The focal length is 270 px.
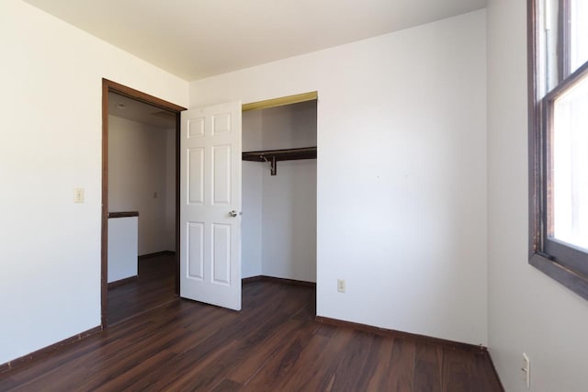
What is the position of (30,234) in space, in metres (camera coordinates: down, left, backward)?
(0.27, 1.86, -1.91)

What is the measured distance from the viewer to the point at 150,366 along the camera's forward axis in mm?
1798

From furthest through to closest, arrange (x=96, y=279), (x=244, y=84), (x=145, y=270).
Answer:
(x=145, y=270), (x=244, y=84), (x=96, y=279)

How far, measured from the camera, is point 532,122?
1100mm

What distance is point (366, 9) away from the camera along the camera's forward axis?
1.95 m

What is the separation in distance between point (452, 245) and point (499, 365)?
30.0 inches

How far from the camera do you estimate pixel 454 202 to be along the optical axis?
2.02 meters

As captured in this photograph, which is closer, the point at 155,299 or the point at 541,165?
the point at 541,165

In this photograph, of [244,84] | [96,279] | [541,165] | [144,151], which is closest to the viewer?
[541,165]

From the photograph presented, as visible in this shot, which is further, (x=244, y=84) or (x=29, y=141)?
(x=244, y=84)

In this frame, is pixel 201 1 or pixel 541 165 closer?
pixel 541 165

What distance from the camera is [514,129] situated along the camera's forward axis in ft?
4.41

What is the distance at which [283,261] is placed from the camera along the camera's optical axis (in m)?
3.62

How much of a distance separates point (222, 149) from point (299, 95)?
0.95m

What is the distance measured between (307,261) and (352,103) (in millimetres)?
2008

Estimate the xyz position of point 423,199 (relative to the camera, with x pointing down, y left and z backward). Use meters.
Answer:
(0.03, -1.01, -2.11)

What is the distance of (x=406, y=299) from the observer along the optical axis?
7.06 feet

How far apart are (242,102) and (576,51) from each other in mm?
2505

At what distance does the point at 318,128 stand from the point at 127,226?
289 cm

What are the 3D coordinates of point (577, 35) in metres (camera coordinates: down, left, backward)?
(-0.54, -0.95, -0.91)

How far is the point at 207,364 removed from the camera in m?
1.82

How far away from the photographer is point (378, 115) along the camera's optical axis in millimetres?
2268

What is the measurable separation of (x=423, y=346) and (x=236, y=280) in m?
1.71
